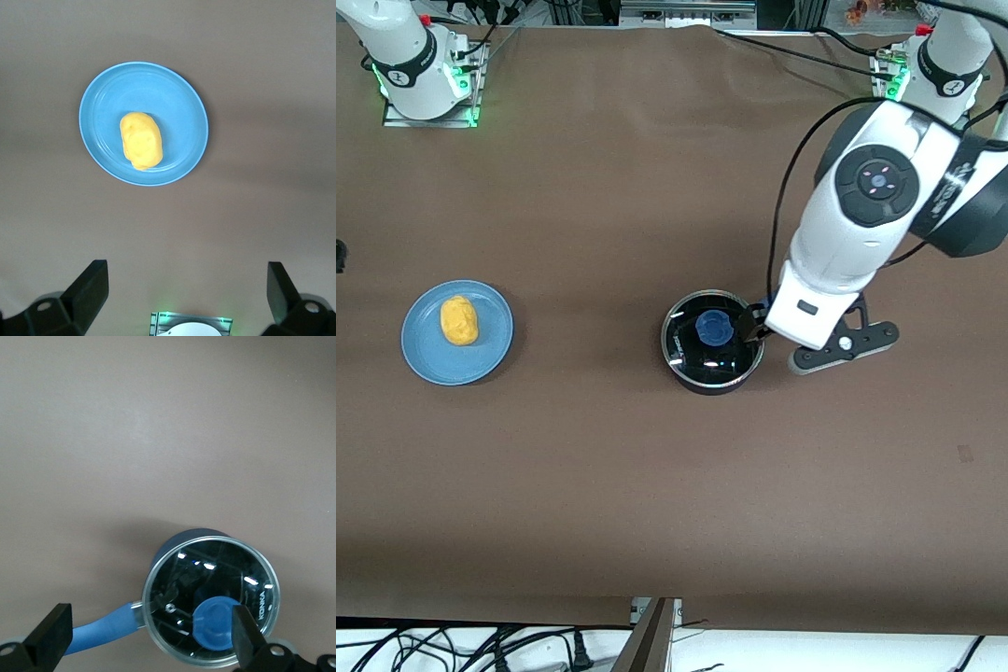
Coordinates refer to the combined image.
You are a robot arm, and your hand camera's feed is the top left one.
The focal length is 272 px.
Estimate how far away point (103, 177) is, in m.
0.476
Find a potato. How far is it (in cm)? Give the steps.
Location: (141, 141)
Endpoints: (137, 112), (146, 169)
Size in the image = sqrt((146 - 137)^2 + (169 - 112)^2) = 58 px
Real size ≈ 8.6 cm
Distance from the camera = focal length * real size / size in the image = 272 * 8.6 / 58 = 40.3 cm
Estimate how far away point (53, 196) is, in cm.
49.2
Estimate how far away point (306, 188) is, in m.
0.488
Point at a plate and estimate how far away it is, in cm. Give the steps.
Location: (182, 112)
Endpoints: (97, 76), (190, 171)
Size in the image = sqrt((190 - 97)^2 + (171 - 76)^2) = 133 px
Real size ≈ 19.7 cm
Distance from the camera = focal length * real size / size in the image = 272 * 19.7 / 133 = 40.3 cm
